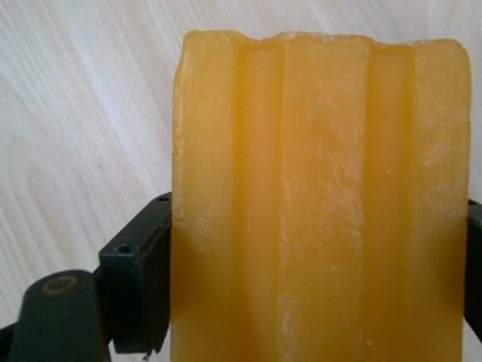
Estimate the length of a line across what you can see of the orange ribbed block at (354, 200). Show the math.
Real size ≈ 6.5 cm
Endpoints: (172, 199), (465, 201)
Size in the image = sqrt((465 - 172)^2 + (201 - 199)^2) = 293 px
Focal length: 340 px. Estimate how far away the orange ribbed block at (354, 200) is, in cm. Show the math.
Depth = focal length * real size / size in the image = 340 * 6.5 / 293 = 7.5 cm
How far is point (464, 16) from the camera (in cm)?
13.8
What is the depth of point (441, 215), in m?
0.073
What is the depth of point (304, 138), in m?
0.070
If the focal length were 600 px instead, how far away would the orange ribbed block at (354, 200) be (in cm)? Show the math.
Depth = focal length * real size / size in the image = 600 * 6.5 / 293 = 13.3 cm
